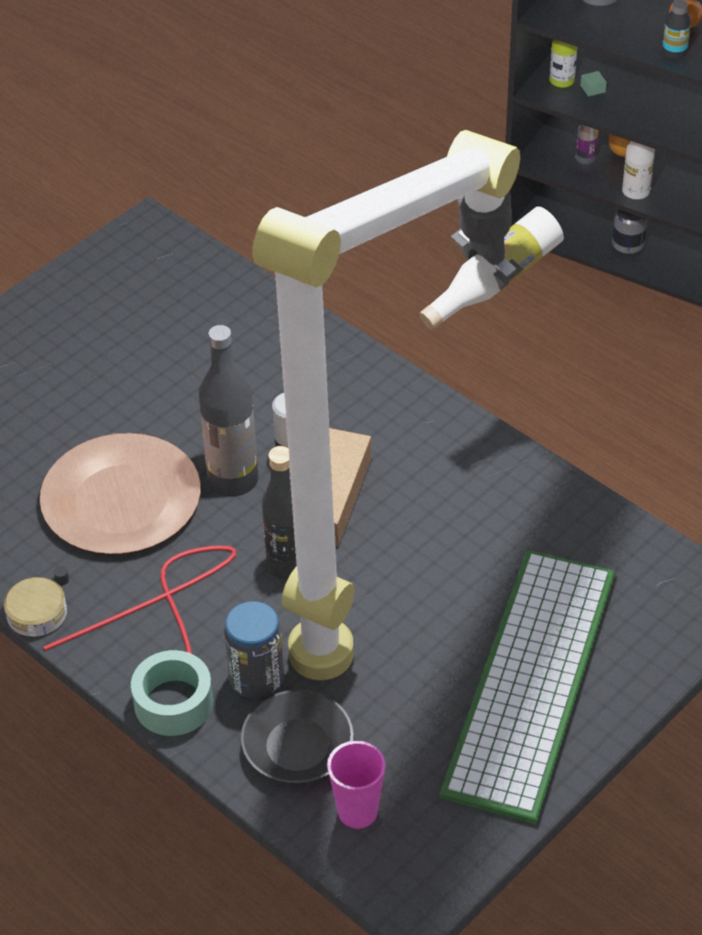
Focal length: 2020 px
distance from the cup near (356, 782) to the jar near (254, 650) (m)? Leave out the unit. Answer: 0.22
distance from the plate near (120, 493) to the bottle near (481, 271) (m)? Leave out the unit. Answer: 0.64
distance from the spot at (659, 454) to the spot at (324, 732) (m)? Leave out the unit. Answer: 1.50
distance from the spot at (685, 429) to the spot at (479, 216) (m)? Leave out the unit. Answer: 1.50
